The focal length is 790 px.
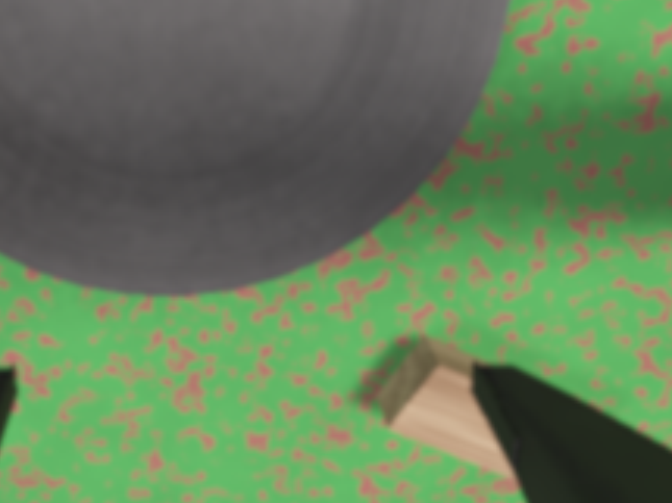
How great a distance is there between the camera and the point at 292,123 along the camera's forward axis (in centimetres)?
29.6

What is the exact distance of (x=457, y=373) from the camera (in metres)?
0.357

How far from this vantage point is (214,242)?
0.995ft

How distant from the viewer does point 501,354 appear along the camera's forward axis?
383mm

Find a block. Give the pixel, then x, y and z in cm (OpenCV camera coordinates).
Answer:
(439,404), at (4.1, 6.3, 36.4)
